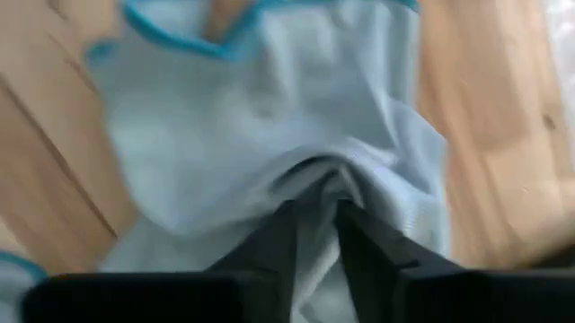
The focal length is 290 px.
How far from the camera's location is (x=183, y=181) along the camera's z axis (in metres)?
0.143

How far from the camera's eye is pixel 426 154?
148mm

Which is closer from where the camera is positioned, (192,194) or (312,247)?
(312,247)

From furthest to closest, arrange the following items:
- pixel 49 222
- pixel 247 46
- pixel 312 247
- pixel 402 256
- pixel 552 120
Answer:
pixel 552 120 > pixel 49 222 > pixel 247 46 > pixel 312 247 > pixel 402 256

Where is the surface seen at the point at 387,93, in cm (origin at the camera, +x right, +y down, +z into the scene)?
(4.9, -3.6, 15.0)

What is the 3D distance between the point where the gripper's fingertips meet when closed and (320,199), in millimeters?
6

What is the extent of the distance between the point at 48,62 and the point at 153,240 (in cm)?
10.4

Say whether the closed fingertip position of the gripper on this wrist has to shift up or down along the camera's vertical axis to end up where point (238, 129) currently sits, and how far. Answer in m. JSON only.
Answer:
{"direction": "up", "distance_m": 0.035}

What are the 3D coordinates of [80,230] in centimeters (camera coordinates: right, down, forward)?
(-11.8, 3.7, 16.1)

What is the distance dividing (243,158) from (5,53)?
12.6 cm

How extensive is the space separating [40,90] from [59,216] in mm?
67

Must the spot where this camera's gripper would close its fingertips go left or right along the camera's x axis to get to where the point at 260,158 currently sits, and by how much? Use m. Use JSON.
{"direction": "left", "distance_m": 0.026}

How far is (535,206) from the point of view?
19.9 centimetres

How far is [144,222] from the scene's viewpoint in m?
0.160

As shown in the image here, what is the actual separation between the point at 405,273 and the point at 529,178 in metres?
0.193

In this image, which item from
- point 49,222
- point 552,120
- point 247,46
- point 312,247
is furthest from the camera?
point 552,120

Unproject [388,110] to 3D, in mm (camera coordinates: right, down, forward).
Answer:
(48, -26, 146)

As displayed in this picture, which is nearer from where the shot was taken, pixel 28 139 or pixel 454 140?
pixel 28 139

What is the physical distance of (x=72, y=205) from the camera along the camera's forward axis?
15.8 cm

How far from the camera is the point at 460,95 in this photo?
17.7 cm

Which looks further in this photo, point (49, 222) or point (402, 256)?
point (49, 222)

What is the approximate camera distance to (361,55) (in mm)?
143

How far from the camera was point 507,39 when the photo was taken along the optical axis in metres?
0.174

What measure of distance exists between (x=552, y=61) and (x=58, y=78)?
282 millimetres

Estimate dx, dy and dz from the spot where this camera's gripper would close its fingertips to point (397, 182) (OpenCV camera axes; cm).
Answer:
(3.0, -1.1, 0.5)

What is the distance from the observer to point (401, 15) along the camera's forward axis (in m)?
0.149

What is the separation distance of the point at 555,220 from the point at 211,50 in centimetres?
25.0
